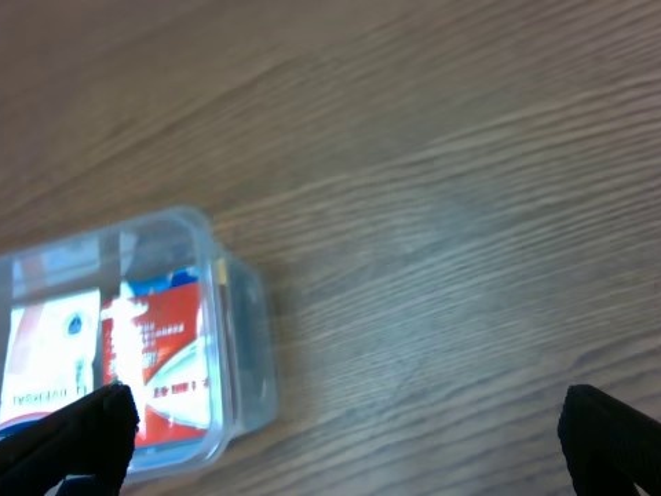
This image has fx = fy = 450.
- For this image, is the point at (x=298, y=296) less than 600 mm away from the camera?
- yes
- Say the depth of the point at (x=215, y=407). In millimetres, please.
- Close to 226 mm.
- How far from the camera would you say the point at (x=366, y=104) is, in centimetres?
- Depth: 34.8 cm.
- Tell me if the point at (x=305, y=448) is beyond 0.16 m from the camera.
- yes
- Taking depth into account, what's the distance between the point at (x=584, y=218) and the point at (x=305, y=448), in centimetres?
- My estimate is 23.4 cm.
